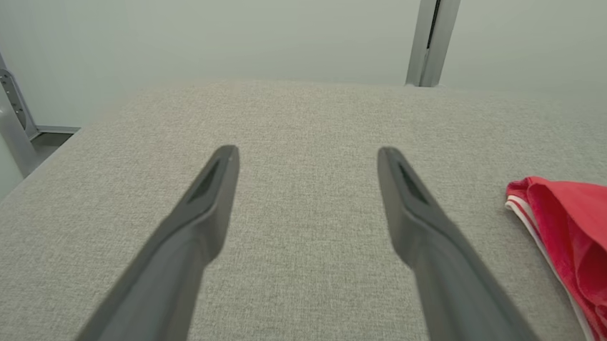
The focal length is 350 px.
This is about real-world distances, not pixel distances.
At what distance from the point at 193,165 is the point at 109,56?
645 millimetres

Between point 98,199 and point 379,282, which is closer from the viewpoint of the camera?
point 379,282

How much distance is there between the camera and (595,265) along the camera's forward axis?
212 mm

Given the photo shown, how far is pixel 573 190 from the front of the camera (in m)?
0.24

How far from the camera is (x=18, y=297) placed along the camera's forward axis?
22.4 centimetres

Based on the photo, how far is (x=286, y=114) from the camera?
39.6 centimetres

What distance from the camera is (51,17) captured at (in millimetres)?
741

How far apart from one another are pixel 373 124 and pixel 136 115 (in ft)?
0.92

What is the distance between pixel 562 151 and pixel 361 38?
489 millimetres

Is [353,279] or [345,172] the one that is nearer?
[353,279]

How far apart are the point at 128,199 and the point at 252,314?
0.15 m

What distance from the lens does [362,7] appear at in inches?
27.29

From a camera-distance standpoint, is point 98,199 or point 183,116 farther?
point 183,116

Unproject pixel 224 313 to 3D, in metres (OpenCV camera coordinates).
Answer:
(-0.048, 0.087, 0.219)

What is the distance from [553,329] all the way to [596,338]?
0.077 feet

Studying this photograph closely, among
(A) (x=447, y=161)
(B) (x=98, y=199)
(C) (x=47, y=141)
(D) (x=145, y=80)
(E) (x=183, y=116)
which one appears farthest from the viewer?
(C) (x=47, y=141)

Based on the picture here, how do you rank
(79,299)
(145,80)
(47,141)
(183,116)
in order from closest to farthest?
(79,299) < (183,116) < (145,80) < (47,141)

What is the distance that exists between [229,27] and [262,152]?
1.678 feet

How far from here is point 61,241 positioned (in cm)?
26.1

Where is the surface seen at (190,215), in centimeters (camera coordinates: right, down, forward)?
(-2.5, 1.0, 7.8)

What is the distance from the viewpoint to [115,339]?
2.22 inches

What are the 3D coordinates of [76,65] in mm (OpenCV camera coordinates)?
(-554, -257, 811)

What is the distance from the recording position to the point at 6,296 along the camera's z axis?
0.23 m
